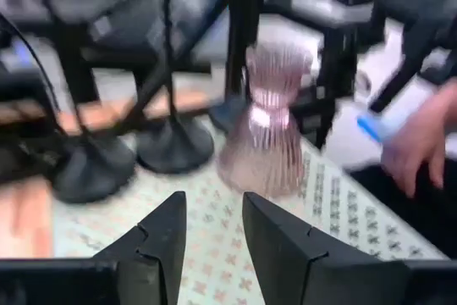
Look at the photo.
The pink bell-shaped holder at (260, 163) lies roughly 9.3 cm from the fingertips.
